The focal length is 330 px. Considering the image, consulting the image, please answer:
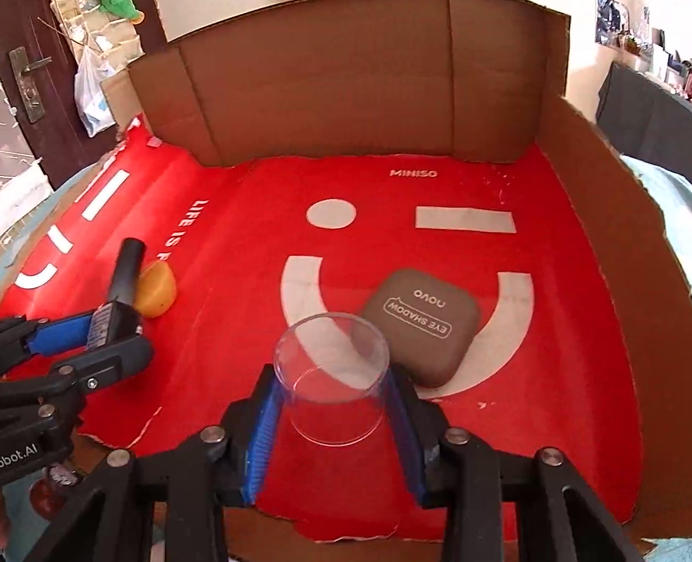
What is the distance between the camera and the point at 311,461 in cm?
11.3

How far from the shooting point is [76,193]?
18.9cm

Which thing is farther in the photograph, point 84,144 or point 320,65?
point 84,144

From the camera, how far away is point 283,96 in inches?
8.86

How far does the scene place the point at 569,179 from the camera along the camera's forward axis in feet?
0.521

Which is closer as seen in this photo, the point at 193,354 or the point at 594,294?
the point at 594,294

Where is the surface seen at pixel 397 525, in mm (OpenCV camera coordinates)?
(19, 85, 90)

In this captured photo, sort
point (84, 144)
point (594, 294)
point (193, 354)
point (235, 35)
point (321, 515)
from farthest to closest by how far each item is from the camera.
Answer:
point (84, 144) > point (235, 35) > point (193, 354) > point (594, 294) > point (321, 515)

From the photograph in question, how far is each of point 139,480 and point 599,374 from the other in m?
0.167

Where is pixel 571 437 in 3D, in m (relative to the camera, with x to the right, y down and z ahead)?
(0.093, 0.063, 0.099)

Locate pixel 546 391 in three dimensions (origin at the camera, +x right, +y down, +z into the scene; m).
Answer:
(0.088, 0.047, 0.117)

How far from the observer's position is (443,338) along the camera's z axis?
0.123m

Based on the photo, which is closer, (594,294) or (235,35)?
(594,294)

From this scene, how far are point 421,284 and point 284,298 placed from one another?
70mm

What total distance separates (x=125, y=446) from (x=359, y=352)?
114mm

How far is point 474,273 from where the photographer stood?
0.552ft

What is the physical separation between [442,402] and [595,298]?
0.294ft

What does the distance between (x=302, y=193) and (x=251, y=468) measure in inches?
7.74

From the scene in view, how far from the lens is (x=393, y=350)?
0.122 metres

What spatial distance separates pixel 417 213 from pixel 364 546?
185 mm

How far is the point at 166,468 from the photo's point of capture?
6.3 centimetres

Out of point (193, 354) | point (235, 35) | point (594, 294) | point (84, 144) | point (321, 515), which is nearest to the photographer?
point (321, 515)

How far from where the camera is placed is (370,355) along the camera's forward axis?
107 mm
